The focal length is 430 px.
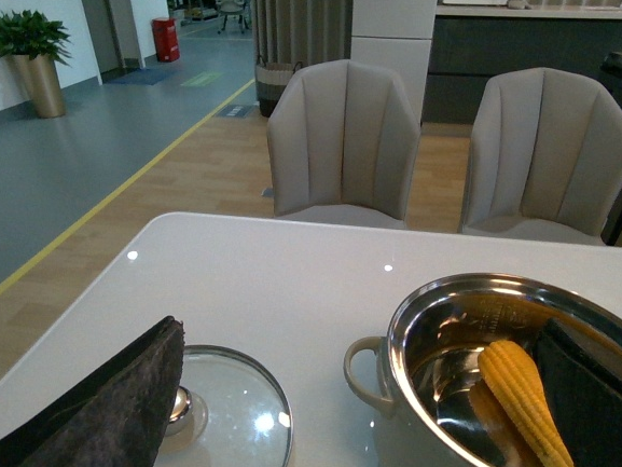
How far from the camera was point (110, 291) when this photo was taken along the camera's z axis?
0.668 meters

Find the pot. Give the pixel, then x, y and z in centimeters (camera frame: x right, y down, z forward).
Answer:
[404, 450], at (7.4, 17.1, 33.4)

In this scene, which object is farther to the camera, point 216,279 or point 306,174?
point 306,174

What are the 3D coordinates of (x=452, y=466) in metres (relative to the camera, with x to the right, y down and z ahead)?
(0.097, 0.160, 0.290)

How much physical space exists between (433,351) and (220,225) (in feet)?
1.685

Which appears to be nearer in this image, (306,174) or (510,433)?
(510,433)

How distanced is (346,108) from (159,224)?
2.682 ft

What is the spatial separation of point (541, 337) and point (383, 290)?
57.8 cm

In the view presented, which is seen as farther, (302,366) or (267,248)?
(267,248)

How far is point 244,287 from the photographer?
2.223 feet

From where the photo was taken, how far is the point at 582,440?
0.083 meters

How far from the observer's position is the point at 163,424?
0.293 feet

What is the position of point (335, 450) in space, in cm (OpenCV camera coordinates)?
(2.6, 22.3, 43.8)

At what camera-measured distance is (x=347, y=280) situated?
2.267ft

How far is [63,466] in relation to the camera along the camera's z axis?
0.060 meters

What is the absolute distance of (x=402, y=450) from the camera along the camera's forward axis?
337 millimetres

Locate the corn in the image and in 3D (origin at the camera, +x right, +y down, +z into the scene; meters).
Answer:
[523, 407], at (0.195, 0.159, 0.387)

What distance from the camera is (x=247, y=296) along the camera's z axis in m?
0.659

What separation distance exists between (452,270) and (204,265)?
0.416 metres
